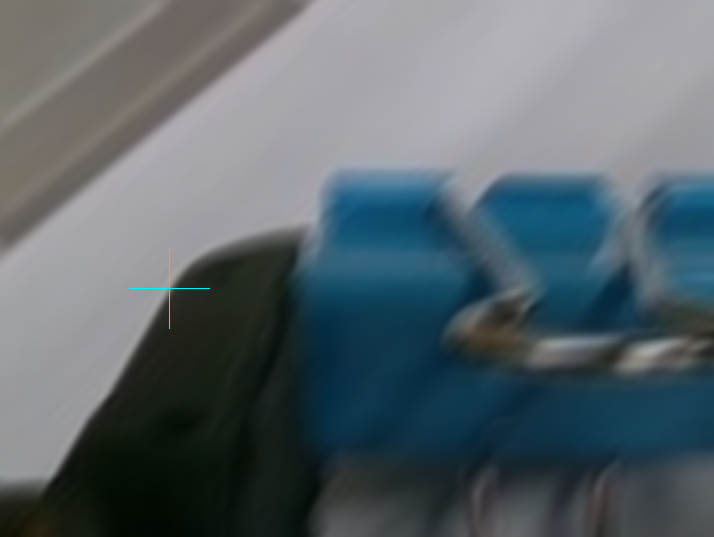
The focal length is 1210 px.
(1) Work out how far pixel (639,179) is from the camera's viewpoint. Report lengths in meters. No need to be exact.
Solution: around 0.13 m
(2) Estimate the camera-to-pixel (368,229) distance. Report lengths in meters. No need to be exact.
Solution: around 0.10 m
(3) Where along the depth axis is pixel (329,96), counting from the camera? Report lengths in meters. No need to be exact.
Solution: around 0.14 m
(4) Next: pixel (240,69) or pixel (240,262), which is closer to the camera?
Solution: pixel (240,262)
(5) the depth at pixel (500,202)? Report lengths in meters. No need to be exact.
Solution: around 0.10 m
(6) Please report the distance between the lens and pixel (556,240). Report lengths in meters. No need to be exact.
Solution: around 0.10 m
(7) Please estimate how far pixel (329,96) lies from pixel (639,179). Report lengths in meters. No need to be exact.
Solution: around 0.04 m
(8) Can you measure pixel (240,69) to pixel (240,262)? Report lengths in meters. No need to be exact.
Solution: around 0.06 m
